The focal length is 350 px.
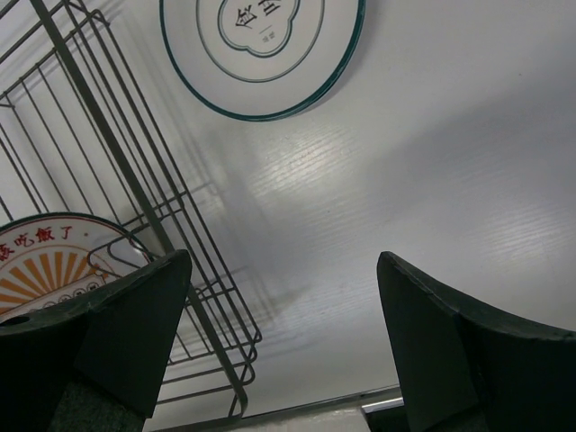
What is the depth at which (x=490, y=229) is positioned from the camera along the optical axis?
0.295 metres

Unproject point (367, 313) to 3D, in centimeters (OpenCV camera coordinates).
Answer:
(7.1, 9.9, 34.8)

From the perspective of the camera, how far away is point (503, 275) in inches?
11.85

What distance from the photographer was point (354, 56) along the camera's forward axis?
29.3 centimetres

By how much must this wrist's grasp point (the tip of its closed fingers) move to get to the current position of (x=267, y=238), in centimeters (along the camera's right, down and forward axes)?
(-2.3, 0.7, 21.1)

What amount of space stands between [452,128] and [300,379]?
301 mm

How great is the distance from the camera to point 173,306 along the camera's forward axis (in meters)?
0.130

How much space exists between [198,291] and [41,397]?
346mm

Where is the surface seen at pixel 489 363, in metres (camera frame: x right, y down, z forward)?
(0.035, 0.027, 0.063)

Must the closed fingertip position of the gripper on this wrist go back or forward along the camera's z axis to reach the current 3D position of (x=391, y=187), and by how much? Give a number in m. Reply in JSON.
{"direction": "forward", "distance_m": 0.162}

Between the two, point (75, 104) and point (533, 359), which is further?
point (75, 104)

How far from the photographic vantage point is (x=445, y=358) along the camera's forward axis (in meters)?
0.081

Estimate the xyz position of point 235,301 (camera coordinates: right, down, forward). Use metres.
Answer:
(-0.067, 0.097, 0.390)

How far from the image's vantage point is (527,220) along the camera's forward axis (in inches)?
11.22

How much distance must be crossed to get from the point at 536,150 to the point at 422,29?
13.0 centimetres

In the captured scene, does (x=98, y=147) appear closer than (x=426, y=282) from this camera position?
No

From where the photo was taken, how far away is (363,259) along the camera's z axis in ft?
1.101

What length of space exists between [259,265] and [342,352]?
12.5 centimetres

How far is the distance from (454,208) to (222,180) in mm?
219

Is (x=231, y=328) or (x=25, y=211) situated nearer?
(x=231, y=328)

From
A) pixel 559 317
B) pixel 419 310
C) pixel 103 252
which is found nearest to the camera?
pixel 419 310

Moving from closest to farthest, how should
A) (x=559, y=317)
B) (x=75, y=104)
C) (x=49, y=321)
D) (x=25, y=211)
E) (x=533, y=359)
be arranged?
1. (x=533, y=359)
2. (x=49, y=321)
3. (x=559, y=317)
4. (x=75, y=104)
5. (x=25, y=211)

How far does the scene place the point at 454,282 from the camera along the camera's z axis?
31.5 cm

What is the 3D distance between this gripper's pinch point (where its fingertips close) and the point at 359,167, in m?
0.187

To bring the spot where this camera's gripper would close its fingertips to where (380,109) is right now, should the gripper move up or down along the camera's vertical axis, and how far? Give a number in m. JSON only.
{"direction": "up", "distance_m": 0.107}

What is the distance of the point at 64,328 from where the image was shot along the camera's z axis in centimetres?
7.1

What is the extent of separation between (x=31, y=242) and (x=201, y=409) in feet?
0.935
